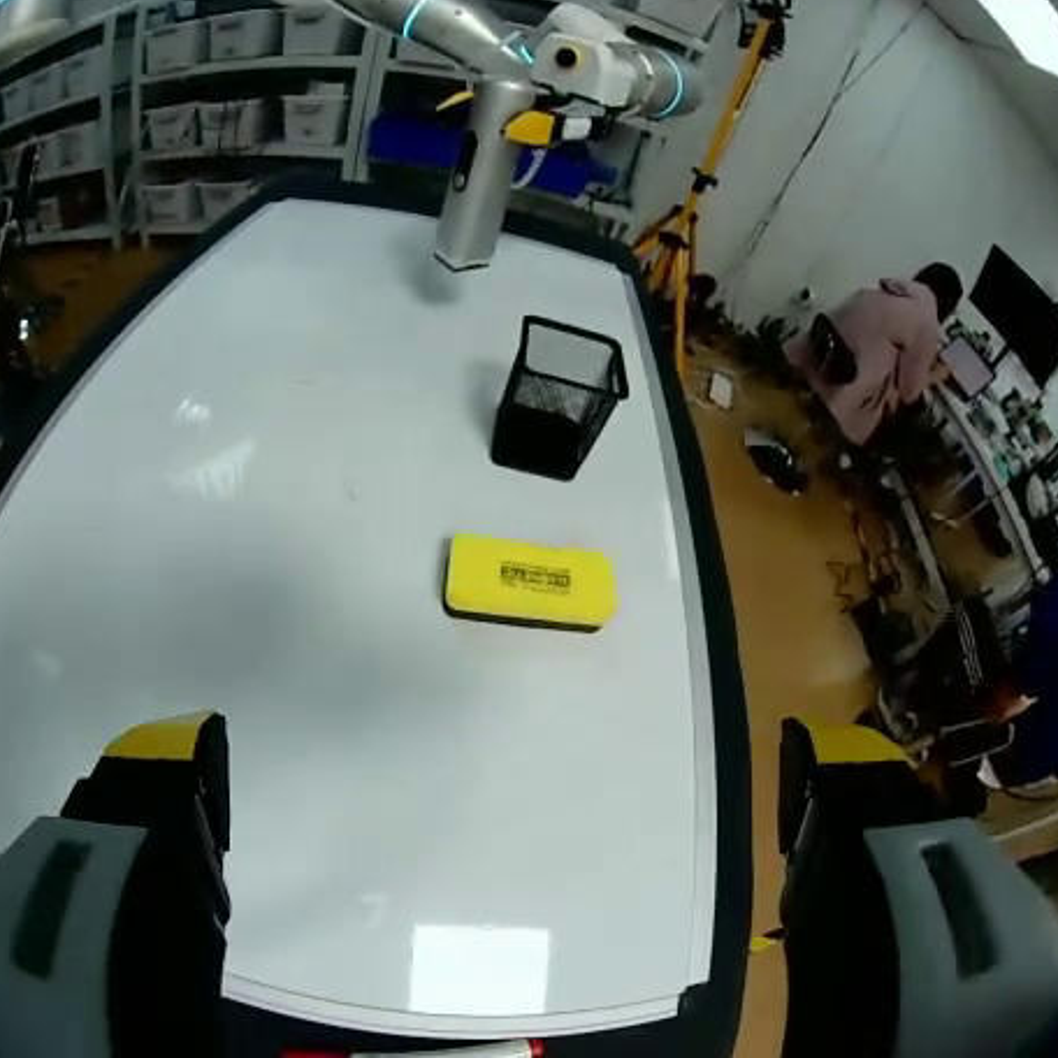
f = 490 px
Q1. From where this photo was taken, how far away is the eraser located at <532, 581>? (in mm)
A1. 302 millimetres.

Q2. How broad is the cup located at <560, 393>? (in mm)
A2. 75 millimetres.

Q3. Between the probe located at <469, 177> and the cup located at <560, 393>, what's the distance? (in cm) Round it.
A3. 21 centimetres.

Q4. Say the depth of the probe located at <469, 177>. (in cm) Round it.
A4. 34 centimetres.

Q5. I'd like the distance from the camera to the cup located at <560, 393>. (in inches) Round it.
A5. 13 inches.

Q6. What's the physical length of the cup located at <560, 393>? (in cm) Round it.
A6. 12 centimetres.

